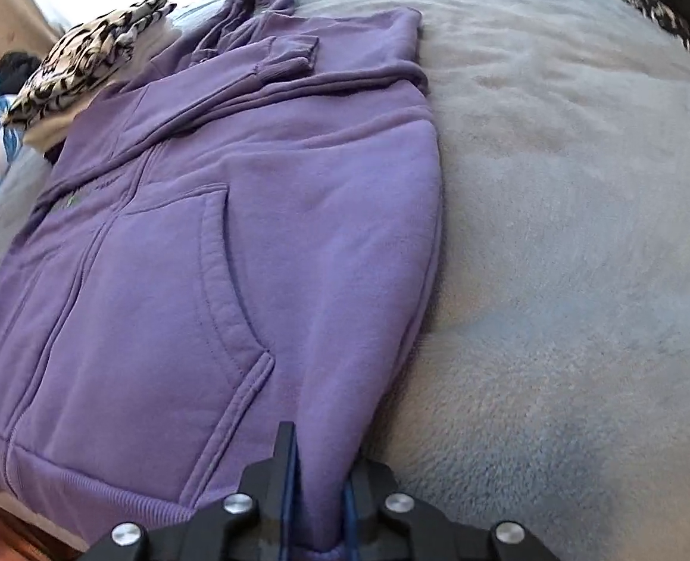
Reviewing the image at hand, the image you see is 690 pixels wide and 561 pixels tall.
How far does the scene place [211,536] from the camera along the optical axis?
57mm

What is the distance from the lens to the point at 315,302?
0.479 ft

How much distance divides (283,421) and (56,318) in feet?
0.67

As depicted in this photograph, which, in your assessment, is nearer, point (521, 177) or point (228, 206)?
point (521, 177)

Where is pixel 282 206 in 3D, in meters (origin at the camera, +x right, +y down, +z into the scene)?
(-0.033, -0.040, 0.194)

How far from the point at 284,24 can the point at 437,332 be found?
0.46 m

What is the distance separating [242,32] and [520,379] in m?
0.52

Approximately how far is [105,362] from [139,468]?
2.54 inches

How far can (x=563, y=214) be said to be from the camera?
158 millimetres

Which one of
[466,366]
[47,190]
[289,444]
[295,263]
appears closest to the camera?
[289,444]

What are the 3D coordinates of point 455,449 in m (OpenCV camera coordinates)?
(0.037, 0.054, 0.107)

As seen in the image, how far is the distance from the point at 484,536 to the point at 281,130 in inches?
10.30

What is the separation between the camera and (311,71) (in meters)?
0.30

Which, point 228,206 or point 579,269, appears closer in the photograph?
point 579,269

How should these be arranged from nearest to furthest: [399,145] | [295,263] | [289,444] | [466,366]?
[289,444] → [466,366] → [295,263] → [399,145]

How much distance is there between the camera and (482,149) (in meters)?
0.20

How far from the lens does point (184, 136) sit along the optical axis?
0.30 meters

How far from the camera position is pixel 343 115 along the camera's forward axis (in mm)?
239

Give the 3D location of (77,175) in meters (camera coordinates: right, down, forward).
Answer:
(-0.311, -0.141, 0.338)

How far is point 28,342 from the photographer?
0.19 meters

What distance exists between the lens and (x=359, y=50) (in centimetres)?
29.7

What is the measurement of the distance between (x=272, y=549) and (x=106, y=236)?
26.0 centimetres

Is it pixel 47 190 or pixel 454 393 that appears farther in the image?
pixel 47 190
